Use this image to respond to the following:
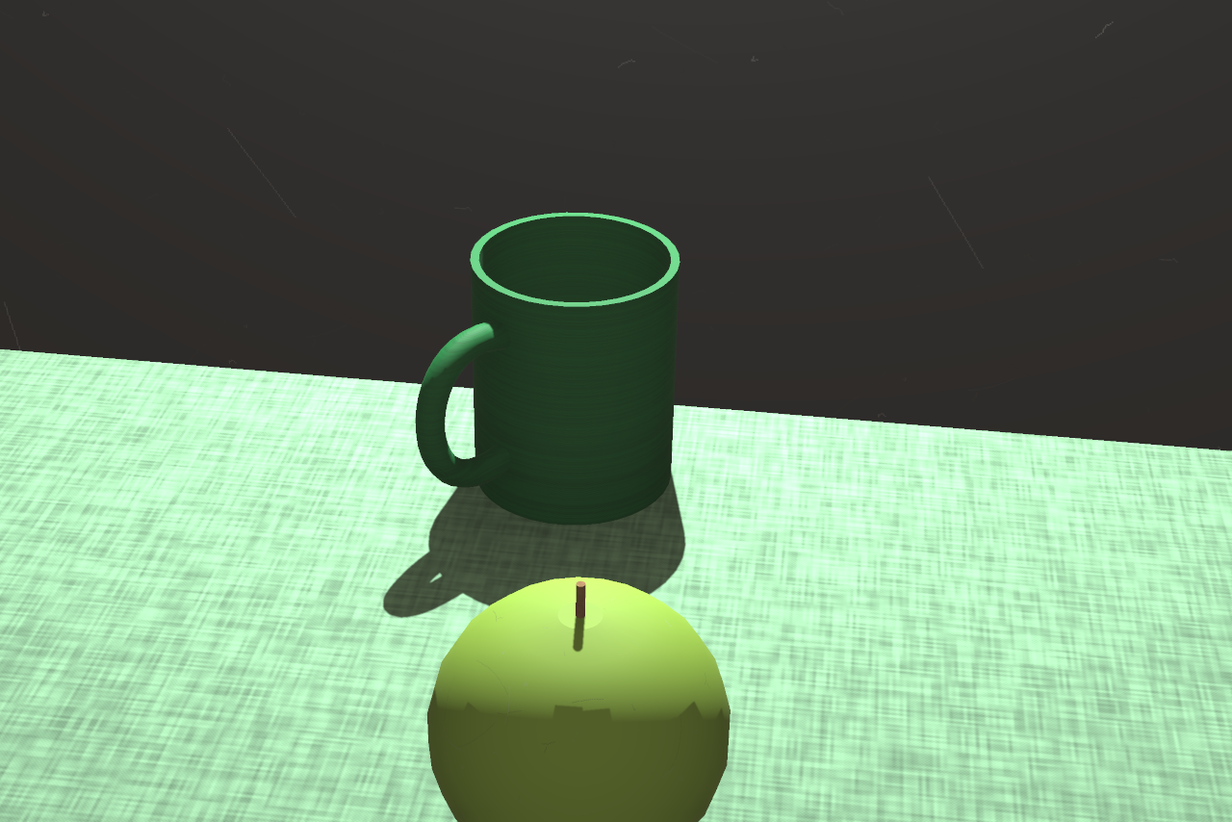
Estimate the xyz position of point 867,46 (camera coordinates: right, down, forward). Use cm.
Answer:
(10.8, -15.6, 79.5)

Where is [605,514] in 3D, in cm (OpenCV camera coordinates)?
(-0.4, 3.6, 65.5)

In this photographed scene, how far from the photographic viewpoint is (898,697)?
578mm

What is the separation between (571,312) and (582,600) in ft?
0.50

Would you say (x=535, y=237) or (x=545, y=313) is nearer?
(x=545, y=313)

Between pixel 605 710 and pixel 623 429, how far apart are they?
0.605 ft

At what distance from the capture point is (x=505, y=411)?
0.64 m

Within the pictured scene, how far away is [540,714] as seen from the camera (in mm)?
469

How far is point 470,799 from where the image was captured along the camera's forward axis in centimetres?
48.0

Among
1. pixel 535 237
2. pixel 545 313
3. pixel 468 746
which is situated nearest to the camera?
pixel 468 746

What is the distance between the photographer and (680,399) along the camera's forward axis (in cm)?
89.8

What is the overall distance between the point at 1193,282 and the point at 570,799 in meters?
0.48

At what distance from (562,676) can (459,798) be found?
0.04 meters

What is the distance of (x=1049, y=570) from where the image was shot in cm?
63.7

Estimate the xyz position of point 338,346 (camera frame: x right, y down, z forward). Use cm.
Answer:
(-13.6, -3.1, 90.8)

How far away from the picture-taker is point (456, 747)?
480mm

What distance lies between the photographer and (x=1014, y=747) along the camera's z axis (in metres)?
0.56

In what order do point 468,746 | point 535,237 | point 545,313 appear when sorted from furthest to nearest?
point 535,237 > point 545,313 > point 468,746

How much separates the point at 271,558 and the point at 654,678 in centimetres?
20.4

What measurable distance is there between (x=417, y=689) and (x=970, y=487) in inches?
8.87

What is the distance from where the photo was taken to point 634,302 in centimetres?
61.6

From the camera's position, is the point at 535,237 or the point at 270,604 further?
the point at 535,237
